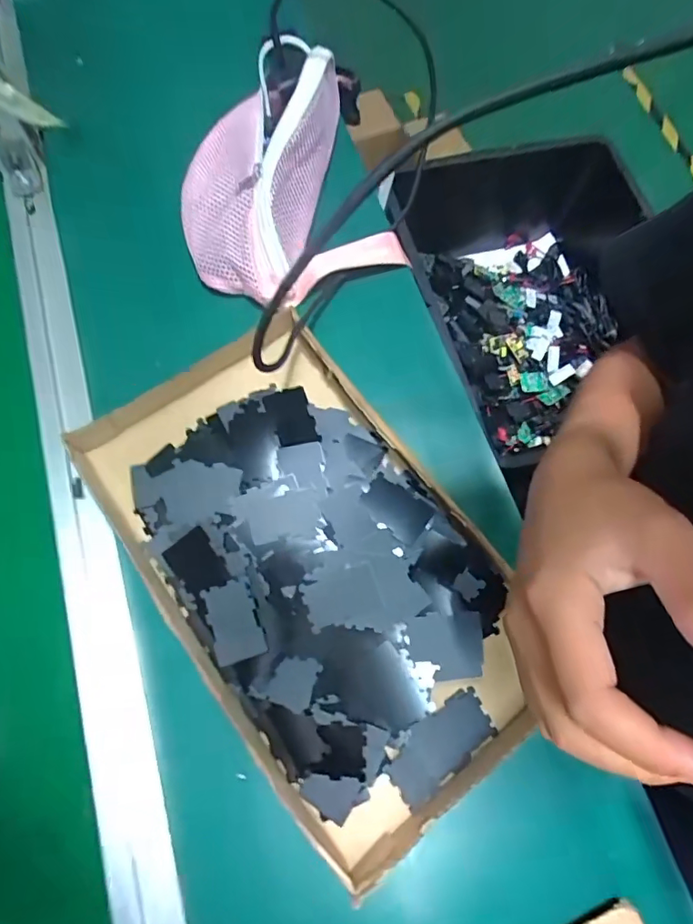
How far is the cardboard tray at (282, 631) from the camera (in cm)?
37.0
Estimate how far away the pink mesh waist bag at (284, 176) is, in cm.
43.8
